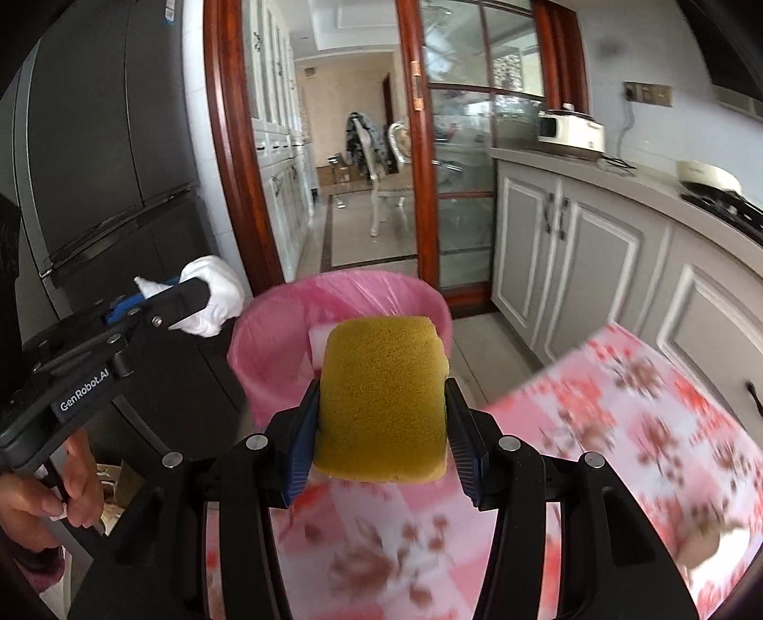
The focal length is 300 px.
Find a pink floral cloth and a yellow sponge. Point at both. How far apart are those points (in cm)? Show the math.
Pink floral cloth: pixel (619, 428), depth ≈ 21.7 cm
Yellow sponge: pixel (381, 397), depth ≈ 10.1 cm
Gap across the image ≈ 26.3 cm
Depth gap = 21.7 − 10.1 = 11.6 cm
Distance = √(gap across the image² + depth gap²) = √(26.3² + 11.6²) = 28.7 cm
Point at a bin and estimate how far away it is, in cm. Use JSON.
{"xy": [267, 343], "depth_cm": 34.9}
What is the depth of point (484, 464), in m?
0.068
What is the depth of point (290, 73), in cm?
215.2
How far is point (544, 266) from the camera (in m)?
0.847
